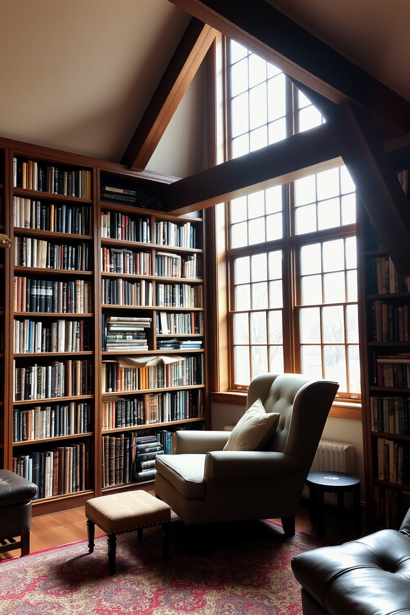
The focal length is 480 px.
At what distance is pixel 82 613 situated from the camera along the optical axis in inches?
90.9

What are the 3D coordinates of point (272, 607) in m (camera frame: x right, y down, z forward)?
(0.32, 1.44, 2.32)

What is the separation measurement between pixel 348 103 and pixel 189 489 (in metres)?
2.39

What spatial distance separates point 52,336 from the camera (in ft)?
12.6

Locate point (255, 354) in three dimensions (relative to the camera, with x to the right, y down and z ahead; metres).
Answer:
(0.47, 0.44, 4.53)

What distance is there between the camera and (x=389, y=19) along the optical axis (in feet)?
7.90

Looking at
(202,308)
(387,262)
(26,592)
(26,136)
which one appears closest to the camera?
(26,592)

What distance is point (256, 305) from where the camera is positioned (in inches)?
179

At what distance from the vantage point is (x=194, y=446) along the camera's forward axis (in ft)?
11.8

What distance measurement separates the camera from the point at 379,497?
125 inches

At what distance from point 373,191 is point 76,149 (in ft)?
8.47

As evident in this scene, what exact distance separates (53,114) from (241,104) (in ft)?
6.02

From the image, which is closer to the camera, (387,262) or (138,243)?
(387,262)

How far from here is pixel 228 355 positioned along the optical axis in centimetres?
479

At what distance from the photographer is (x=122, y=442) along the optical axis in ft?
13.6

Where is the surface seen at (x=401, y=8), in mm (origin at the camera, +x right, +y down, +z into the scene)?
(951, -1444, 2334)

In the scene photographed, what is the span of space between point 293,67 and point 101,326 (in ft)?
8.25

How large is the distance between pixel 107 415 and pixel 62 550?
1.26 m

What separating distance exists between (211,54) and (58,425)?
386 centimetres

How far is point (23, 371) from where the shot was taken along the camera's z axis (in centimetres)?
369

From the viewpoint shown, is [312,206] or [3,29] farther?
[312,206]

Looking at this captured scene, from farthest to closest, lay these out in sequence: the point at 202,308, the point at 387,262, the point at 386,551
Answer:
the point at 202,308, the point at 387,262, the point at 386,551

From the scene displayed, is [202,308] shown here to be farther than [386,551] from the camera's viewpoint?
Yes
